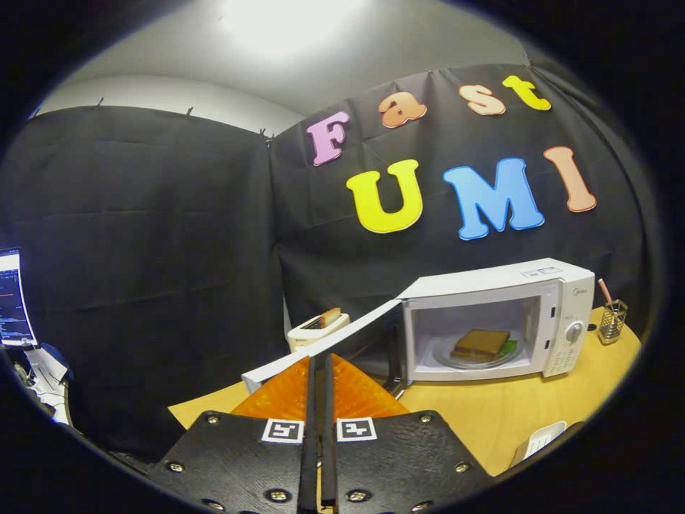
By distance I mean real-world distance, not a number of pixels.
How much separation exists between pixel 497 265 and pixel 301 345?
2.343 feet

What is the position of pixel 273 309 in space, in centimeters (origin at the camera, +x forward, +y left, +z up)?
(111.8, 34.6, -30.4)

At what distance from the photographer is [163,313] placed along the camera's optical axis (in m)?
0.686

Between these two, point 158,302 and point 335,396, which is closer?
point 335,396

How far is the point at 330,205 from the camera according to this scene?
1082mm

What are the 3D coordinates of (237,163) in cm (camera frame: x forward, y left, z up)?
(108.8, 56.0, 59.7)

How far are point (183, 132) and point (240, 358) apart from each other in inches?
52.71

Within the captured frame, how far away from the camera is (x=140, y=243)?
2.154 ft

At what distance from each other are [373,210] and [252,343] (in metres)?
0.891

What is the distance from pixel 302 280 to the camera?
117.2cm

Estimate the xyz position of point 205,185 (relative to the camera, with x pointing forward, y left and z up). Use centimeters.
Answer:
(92.5, 64.1, 39.7)

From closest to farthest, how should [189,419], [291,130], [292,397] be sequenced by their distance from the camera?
[292,397] → [189,419] → [291,130]

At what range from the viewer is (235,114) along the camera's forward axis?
1.503 metres

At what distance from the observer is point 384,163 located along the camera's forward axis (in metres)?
0.936

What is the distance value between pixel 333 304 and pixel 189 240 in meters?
0.736

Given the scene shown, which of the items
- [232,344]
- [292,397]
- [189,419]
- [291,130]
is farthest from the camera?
[291,130]

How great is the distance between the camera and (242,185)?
1.098 metres

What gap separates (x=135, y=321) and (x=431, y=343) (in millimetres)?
1003

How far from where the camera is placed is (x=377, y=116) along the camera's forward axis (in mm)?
936

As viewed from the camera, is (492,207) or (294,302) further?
(294,302)

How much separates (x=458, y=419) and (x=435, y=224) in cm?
73.5

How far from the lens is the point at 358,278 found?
101.1 centimetres
